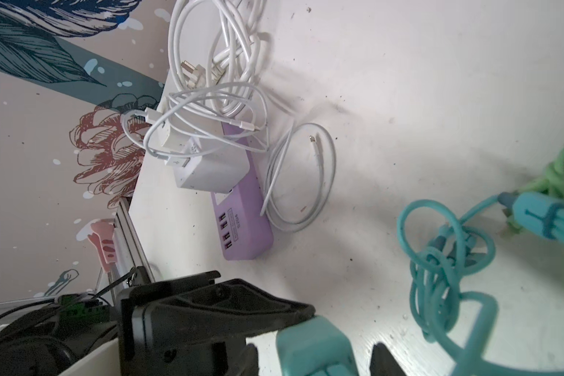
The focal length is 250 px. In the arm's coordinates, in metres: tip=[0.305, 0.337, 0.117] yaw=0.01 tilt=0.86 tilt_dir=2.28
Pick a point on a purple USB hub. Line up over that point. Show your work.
Purple USB hub: pixel (242, 223)
Spot straight below the gripper: (312, 355)
Error right in the picture ~ -0.144 m
Error up in the picture ~ 0.066 m
Picture right, in the arm's axes = (cos(yaw), sin(yaw)) = (cos(0.01), sin(0.01)) = (1.000, 0.010)
Picture up, in the arm's axes = (-sin(yaw), cos(yaw)) = (-0.010, 1.000)
Move = error right * picture right + error up * picture up = -0.144 * (1.000, 0.010) + 0.066 * (-0.010, 1.000) = (-0.145, 0.065) m
Target = tip + move = (0.305, 0.337) + (-0.145, 0.065) = (0.160, 0.402) m
Length of the move = sqrt((-0.145)**2 + 0.065**2) = 0.159 m
Lined up before moving (within 0.02 m)? 0.159 >= 0.02, so no
